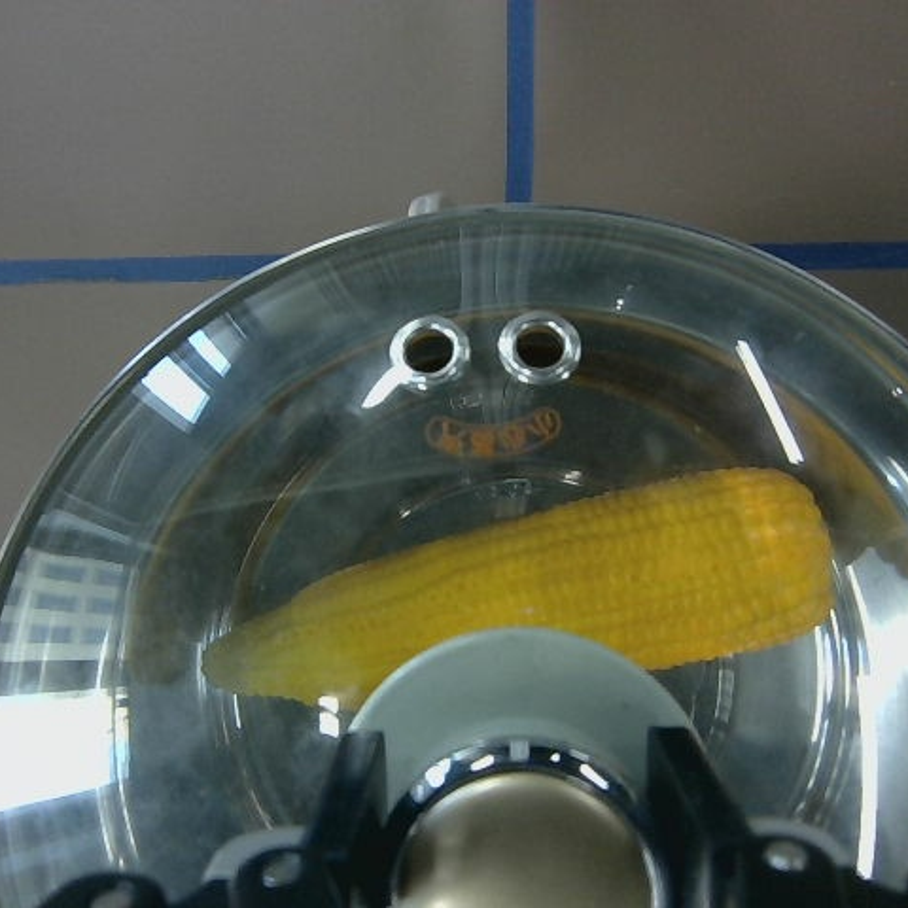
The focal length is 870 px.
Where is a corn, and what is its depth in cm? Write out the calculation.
Location: (700, 566)
Edges: (205, 667), (828, 540)
Apparent size = √((828 − 205)² + (667 − 540)²) = 636 px
Actual size ≈ 17.4 cm
Depth = focal length × actual size ÷ apparent size = 870 × 17.4 ÷ 636 = 23.8 cm
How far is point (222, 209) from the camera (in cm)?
33.9
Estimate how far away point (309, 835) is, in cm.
11.8
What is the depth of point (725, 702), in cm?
25.1
